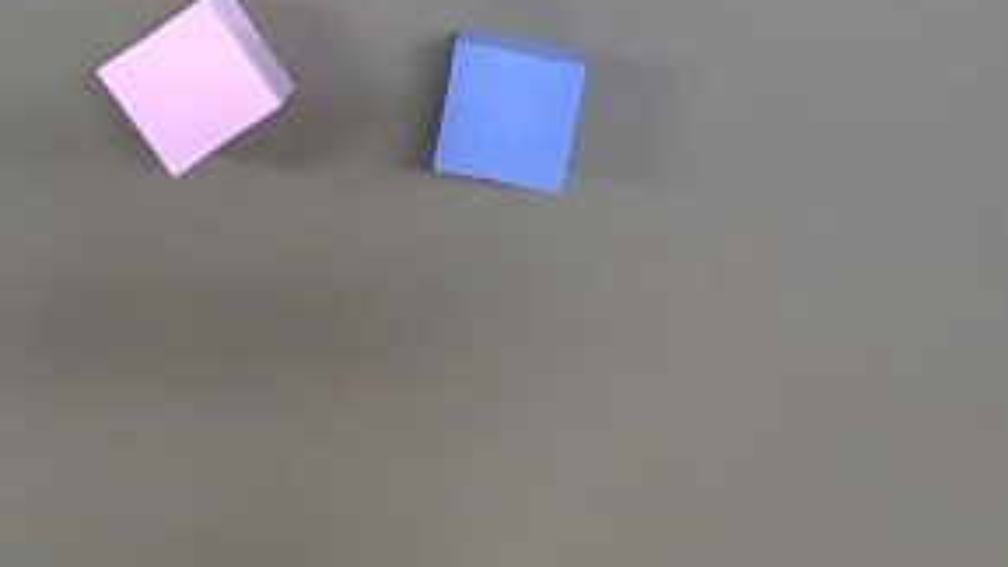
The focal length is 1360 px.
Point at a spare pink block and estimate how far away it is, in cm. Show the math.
Pixel: (194, 82)
Edges: (133, 125), (262, 39)
Span in the image = √((262 − 133)² + (125 − 39)²) = 155 px
Physical span ≈ 7.0 cm
Distance = focal length × physical span / span in the image = 1360 × 7.0 / 155 = 61.4 cm
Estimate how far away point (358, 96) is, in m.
0.670
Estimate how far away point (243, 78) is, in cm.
60.7
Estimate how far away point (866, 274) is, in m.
0.679
